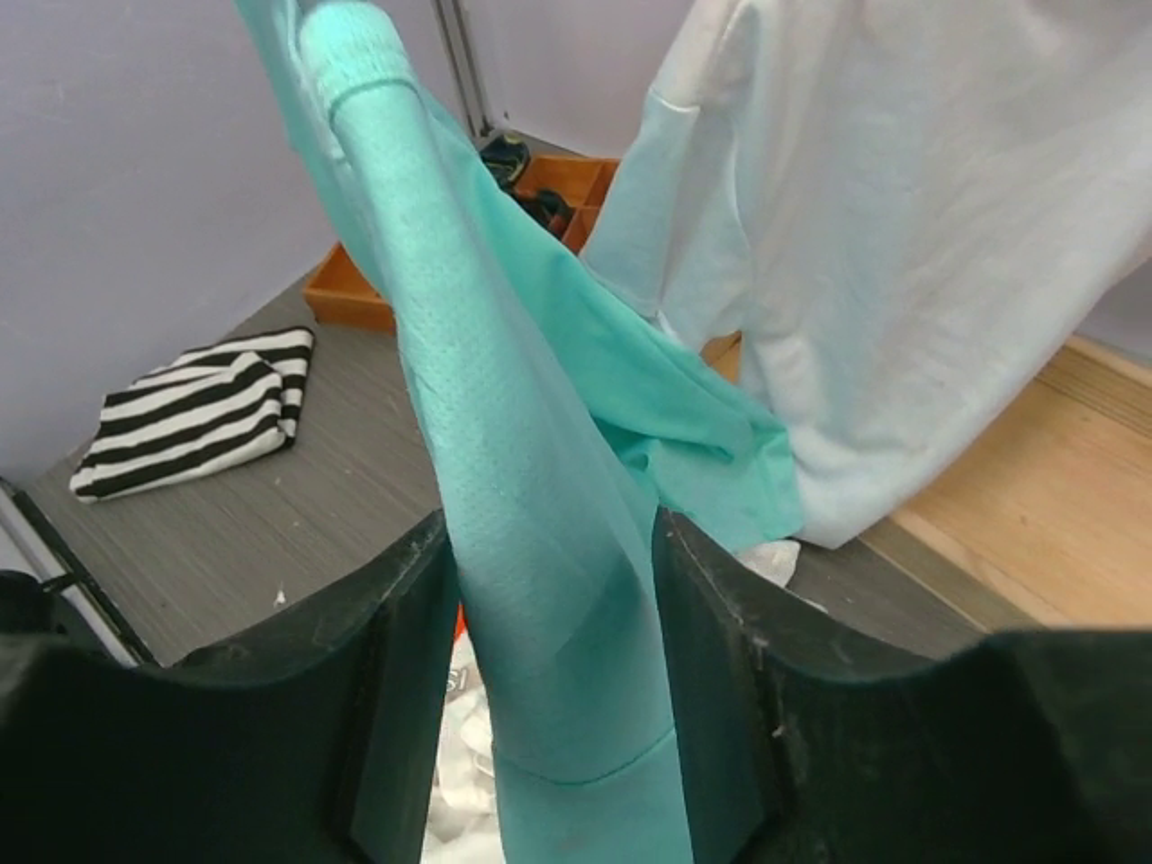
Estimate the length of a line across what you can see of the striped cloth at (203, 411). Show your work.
Actual span: about 21.6 cm
Edge pixels: (92, 441), (304, 385)
Span in the image = sqrt((304 - 92)^2 + (441 - 385)^2) = 219 px
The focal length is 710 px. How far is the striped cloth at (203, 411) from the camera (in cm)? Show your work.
Depth = focal length * actual span / span in the image = 710 * 21.6 / 219 = 70.0 cm
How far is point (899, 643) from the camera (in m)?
0.493
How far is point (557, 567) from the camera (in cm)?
13.0
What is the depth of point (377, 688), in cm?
8.5
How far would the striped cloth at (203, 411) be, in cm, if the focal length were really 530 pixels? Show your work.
Depth = focal length * actual span / span in the image = 530 * 21.6 / 219 = 52.3 cm
